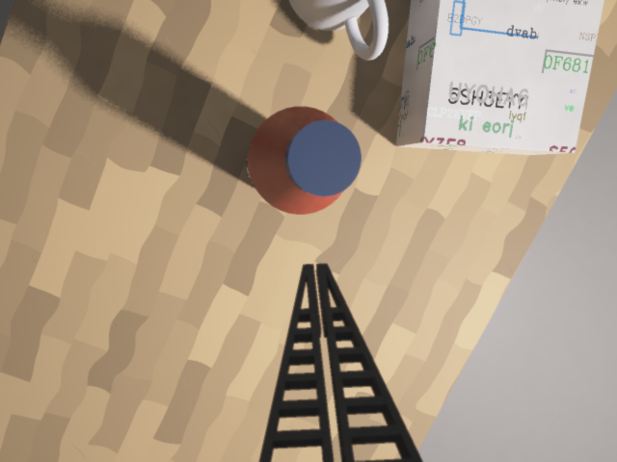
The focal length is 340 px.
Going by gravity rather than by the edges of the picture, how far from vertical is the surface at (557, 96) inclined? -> 90°.
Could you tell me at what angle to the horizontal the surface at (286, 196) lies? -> 65°.
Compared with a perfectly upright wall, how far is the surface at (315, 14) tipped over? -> 2°.
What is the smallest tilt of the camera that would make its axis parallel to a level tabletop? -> 75°.
